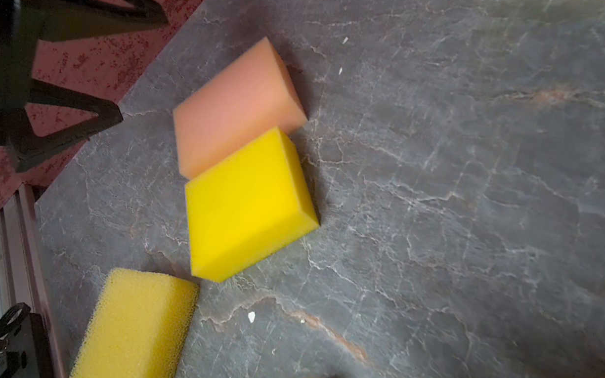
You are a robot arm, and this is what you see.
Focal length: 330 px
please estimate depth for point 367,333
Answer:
0.174 m.
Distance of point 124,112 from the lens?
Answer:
0.411 m.
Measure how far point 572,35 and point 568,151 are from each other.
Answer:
0.071 m.
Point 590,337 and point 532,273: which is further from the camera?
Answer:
Point 532,273.
